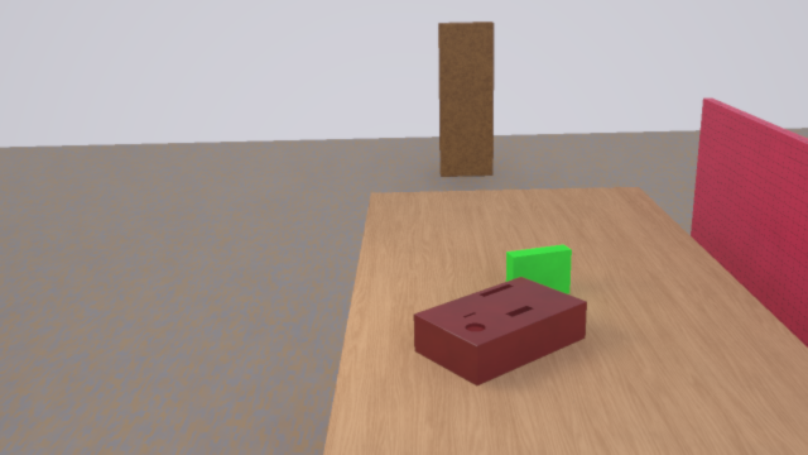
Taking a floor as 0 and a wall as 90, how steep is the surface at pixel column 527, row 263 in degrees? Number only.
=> 90
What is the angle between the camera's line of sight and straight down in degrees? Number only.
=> 72
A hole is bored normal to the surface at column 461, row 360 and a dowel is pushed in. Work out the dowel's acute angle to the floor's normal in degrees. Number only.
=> 90
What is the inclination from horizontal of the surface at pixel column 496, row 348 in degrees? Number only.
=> 90
